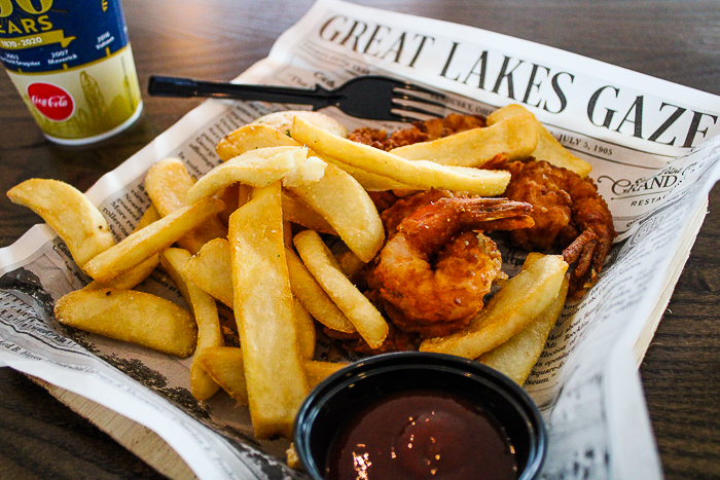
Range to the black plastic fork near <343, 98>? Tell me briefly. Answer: Depth: 16.2 in.
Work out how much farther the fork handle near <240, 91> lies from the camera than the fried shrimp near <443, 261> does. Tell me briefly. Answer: I'd say 4.8 in.
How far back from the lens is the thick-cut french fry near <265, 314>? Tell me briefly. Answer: Its depth is about 10.5 in.
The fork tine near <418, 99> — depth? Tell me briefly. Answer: Roughly 16.0 in from the viewpoint.
